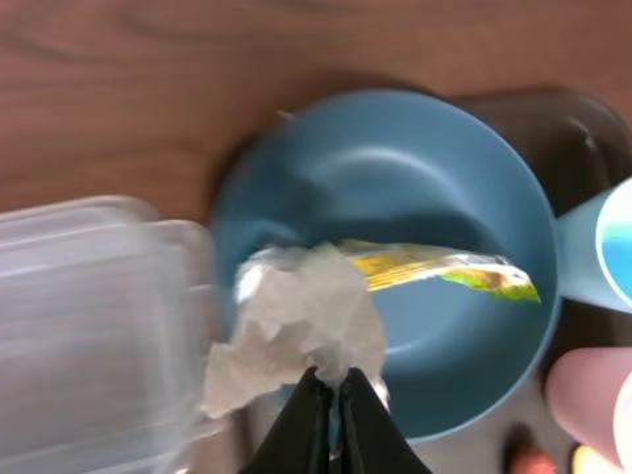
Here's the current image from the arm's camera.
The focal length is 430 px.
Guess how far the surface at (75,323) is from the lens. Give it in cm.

28.3 centimeters.

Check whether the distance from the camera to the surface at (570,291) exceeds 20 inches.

No.

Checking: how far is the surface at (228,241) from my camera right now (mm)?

253 millimeters.

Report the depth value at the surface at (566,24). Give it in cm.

31.5 centimeters.

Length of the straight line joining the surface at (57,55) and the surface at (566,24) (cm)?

37.8 centimeters.

